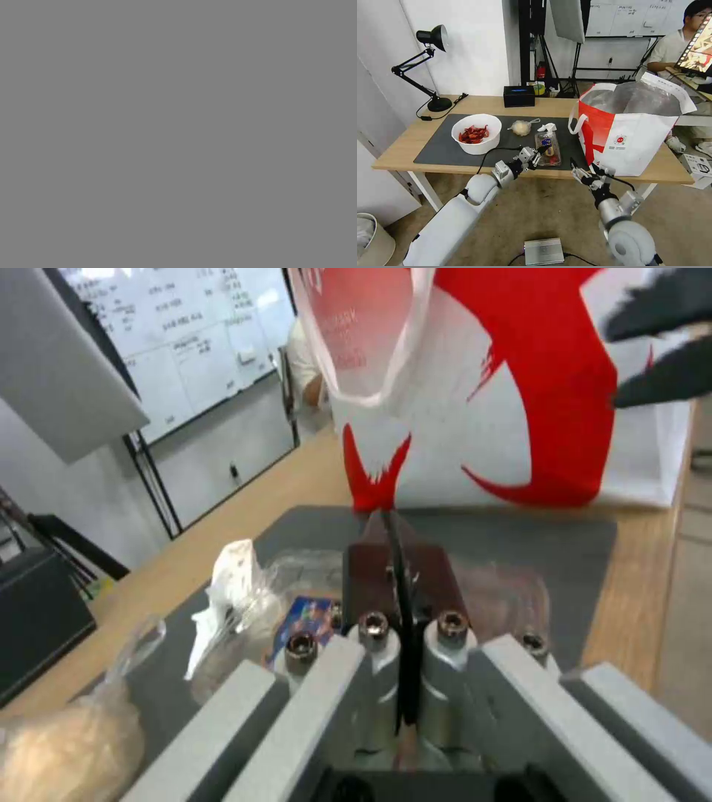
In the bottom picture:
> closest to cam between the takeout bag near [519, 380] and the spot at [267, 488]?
the takeout bag near [519, 380]
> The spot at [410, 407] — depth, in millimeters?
~293 mm
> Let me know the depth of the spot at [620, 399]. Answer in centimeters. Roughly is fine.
~20 cm
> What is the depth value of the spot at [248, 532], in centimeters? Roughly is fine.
~52 cm
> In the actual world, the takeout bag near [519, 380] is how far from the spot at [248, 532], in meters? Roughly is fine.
~0.39 m
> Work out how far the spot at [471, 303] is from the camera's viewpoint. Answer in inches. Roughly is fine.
~9 in
